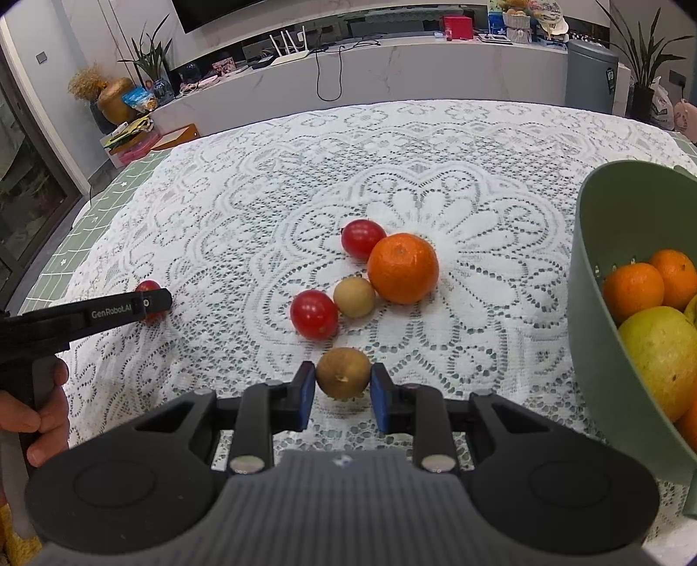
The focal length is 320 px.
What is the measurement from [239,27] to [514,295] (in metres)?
2.058

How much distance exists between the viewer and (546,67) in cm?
104.5

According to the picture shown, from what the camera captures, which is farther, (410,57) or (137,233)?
(410,57)

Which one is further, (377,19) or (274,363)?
(377,19)

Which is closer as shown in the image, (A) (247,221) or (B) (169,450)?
(B) (169,450)

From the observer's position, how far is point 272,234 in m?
0.285

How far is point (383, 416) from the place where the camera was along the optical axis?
0.099m

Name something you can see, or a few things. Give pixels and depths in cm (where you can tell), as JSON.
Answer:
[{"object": "green bowl", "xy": [592, 341], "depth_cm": 10.3}, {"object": "yellow-green pear", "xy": [664, 348]}, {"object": "small tan fruit", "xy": [353, 297], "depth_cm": 19.4}, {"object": "red tomato", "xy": [313, 315], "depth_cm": 18.9}, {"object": "low grey TV bench", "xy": [392, 70], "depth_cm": 129.0}, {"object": "small brown round fruit", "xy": [343, 378], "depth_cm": 13.3}]

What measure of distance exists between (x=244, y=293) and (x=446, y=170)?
0.218 m

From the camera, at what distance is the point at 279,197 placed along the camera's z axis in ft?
1.051

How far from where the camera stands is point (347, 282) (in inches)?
7.81

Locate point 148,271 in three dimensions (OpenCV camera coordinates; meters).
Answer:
(-0.203, -0.023, 0.299)

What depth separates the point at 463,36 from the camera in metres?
1.138

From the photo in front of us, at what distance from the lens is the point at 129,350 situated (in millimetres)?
238

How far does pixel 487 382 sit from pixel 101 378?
303 mm

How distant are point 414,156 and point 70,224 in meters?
2.488

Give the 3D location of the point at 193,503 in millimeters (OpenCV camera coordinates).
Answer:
(-25, 36, 43)

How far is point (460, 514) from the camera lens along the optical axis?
41 mm
